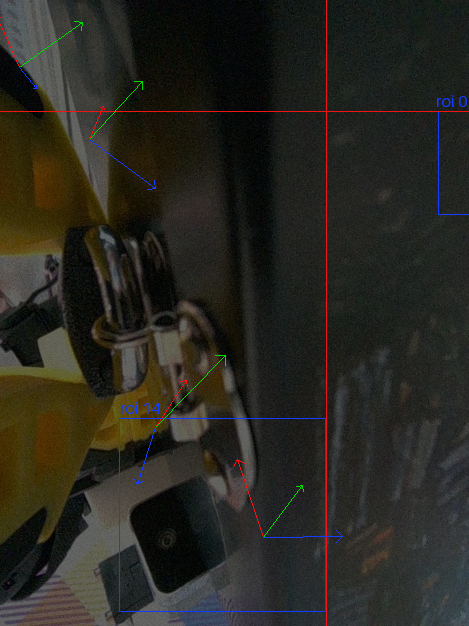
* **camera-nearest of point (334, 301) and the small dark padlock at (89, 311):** point (334, 301)
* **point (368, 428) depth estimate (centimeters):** 5.1
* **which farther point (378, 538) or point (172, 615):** point (172, 615)
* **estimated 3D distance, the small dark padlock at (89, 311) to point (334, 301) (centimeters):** 4.5
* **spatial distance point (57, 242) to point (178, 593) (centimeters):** 14.5
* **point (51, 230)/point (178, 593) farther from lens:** point (178, 593)
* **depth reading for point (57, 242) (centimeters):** 7.7
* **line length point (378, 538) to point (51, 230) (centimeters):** 7.5
